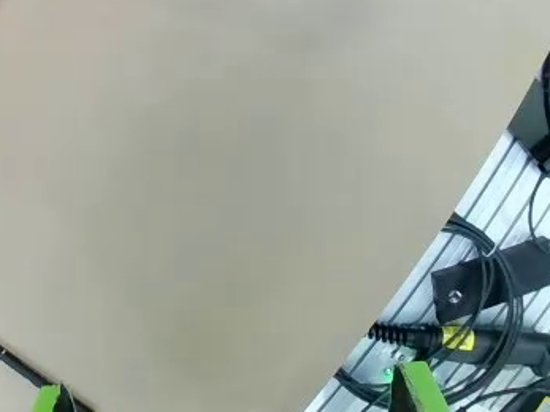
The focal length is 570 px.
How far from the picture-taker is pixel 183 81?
0.387 m

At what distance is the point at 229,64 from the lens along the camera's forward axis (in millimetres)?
386

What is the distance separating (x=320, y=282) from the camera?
17.62 inches

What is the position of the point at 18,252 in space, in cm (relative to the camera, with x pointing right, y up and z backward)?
(-20.0, -3.7, -41.6)

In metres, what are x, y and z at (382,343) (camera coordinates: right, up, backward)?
(0.125, -0.154, -0.635)

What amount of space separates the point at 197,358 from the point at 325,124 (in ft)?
0.710

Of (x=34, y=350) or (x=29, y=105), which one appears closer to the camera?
(x=29, y=105)

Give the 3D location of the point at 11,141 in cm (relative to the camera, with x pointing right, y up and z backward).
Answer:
(-19.1, 4.8, -38.7)

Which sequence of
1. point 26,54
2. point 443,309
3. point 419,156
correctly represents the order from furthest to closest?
point 443,309 → point 419,156 → point 26,54

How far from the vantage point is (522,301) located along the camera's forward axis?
2.041 ft

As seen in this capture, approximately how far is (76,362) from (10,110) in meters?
0.218

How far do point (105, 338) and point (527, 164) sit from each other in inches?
18.30

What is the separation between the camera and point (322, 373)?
0.476 meters

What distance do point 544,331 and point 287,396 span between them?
38.2 centimetres

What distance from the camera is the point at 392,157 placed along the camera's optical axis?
0.419m

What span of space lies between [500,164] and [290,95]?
0.301 metres

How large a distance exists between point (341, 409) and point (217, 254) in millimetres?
326

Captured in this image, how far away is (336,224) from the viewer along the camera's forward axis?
0.432 m

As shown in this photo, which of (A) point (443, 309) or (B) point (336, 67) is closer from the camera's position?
(B) point (336, 67)

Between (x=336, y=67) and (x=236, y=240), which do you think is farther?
(x=236, y=240)

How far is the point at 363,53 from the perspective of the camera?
39.1cm

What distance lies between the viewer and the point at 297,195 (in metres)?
0.422

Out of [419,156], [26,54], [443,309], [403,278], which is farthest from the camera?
[443,309]
